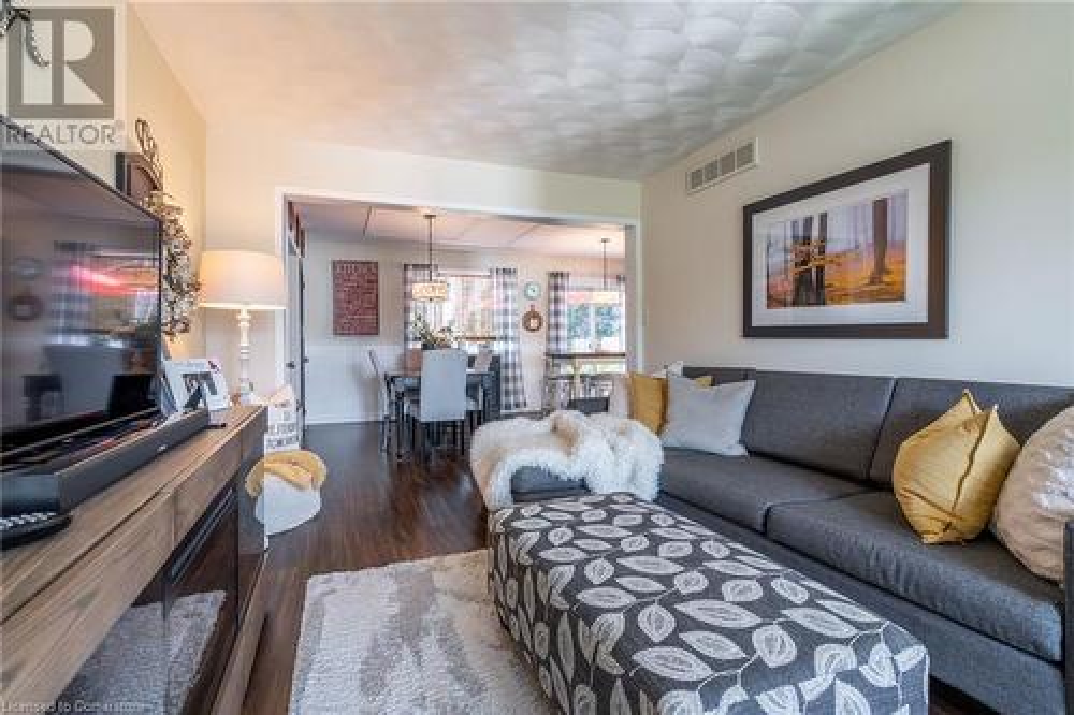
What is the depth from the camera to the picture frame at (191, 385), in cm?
187.2
